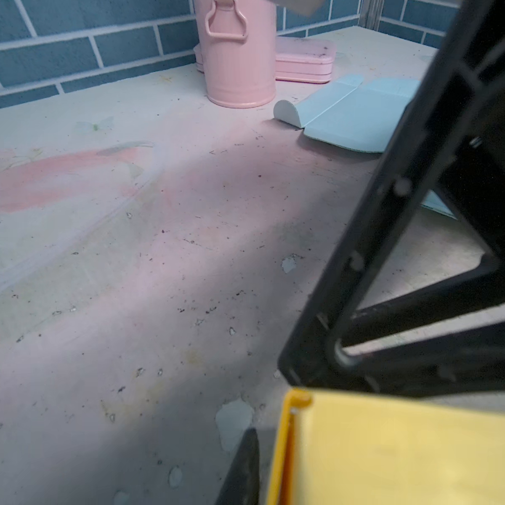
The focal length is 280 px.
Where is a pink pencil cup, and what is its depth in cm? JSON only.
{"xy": [234, 23], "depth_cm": 29.5}
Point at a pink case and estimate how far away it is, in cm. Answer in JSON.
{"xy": [304, 57], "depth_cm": 38.9}
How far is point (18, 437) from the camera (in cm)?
13.5
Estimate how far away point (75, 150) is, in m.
0.29
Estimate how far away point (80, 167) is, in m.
0.28
